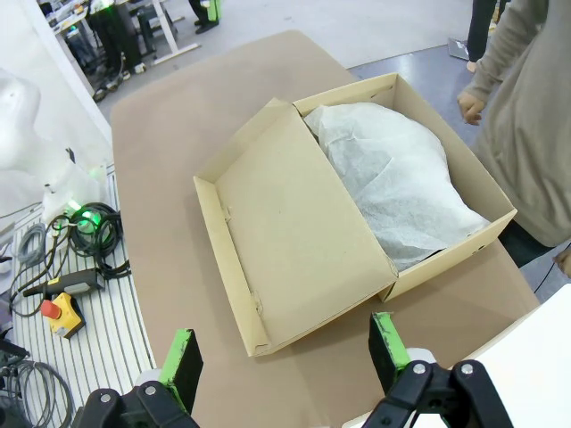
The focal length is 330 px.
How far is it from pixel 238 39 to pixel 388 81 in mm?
2494

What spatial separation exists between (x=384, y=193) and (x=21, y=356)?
788 millimetres

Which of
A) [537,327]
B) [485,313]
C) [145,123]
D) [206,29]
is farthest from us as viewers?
[206,29]

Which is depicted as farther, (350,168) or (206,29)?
(206,29)

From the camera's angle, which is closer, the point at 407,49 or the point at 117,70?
the point at 407,49

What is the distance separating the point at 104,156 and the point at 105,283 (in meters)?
1.983

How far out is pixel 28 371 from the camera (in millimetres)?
602

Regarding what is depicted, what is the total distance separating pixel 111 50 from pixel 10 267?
8.948 ft

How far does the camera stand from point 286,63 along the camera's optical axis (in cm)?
75.8

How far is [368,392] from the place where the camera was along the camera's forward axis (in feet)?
1.248

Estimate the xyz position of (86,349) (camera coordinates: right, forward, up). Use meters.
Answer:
(-0.461, 0.638, -0.296)

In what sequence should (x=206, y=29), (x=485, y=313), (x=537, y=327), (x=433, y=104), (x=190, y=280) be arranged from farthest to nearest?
(x=206, y=29), (x=433, y=104), (x=190, y=280), (x=485, y=313), (x=537, y=327)

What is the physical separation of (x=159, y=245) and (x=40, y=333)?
482 millimetres

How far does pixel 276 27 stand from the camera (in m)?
2.471

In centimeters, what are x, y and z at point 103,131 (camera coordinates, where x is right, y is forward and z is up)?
(-134.7, 215.5, 70.5)

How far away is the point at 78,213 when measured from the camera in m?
0.777

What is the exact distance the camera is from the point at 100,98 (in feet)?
8.845

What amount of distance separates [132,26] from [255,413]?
330.9 cm

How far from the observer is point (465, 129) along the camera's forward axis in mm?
1517

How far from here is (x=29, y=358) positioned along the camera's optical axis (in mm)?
633

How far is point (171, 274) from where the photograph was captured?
559 mm

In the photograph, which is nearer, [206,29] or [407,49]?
[407,49]

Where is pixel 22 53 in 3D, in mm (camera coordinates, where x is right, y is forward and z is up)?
(-1642, 1381, 1086)
